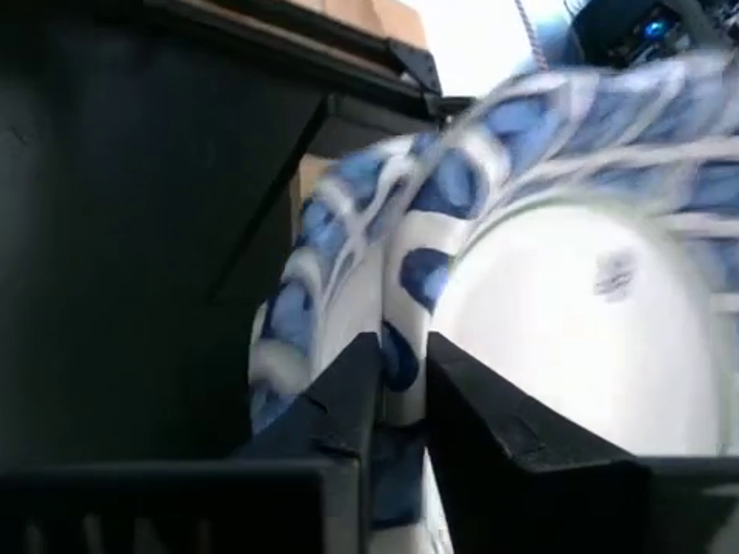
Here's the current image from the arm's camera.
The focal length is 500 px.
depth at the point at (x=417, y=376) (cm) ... 9
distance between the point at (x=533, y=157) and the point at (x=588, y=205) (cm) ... 5
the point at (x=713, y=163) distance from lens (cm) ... 16
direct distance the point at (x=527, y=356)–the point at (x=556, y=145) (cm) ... 7
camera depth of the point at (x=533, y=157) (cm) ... 12
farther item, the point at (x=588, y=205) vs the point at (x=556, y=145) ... point at (x=588, y=205)
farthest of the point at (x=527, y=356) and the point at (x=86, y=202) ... point at (x=86, y=202)
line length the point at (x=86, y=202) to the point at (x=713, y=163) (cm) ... 33
